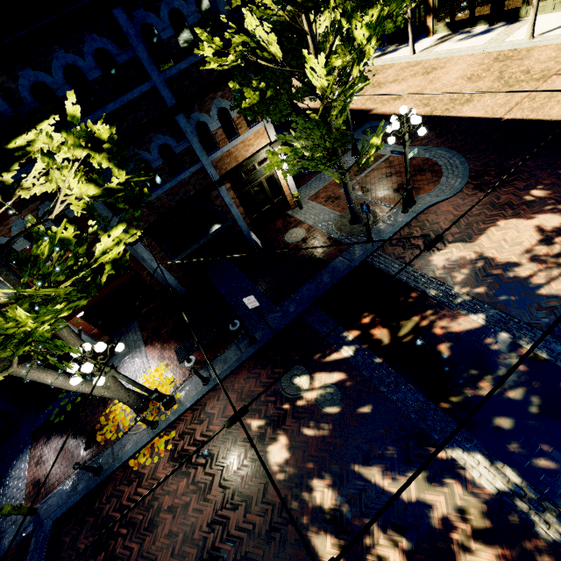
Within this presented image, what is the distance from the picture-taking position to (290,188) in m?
13.3

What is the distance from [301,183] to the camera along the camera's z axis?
15.6m

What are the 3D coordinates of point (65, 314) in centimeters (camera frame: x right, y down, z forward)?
(-328, 51, 428)

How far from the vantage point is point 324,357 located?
27.5 ft

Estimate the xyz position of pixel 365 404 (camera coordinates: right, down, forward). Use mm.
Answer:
(2172, 3152, 7129)

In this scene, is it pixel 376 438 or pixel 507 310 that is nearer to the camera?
pixel 376 438

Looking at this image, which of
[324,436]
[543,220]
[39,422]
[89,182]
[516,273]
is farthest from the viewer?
[39,422]

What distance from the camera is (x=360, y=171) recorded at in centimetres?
1416

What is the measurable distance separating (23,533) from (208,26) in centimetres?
1527

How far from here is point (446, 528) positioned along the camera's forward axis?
5.23 metres

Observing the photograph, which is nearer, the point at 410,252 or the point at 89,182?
the point at 89,182

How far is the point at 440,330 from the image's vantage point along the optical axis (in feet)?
25.1

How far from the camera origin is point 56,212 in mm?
5910

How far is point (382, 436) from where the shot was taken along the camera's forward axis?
6.55m

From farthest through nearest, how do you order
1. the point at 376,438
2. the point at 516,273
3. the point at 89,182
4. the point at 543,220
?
the point at 543,220 → the point at 516,273 → the point at 376,438 → the point at 89,182

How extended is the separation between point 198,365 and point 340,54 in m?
10.6

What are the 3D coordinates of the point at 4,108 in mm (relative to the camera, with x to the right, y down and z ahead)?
(-7287, -4553, 7414)

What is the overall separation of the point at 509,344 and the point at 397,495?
6.84 metres

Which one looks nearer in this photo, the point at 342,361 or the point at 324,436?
the point at 324,436

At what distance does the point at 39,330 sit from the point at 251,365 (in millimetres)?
5943

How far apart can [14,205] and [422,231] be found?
13.7 meters

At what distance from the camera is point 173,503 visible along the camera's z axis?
7.28 metres

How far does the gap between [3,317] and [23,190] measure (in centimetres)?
317
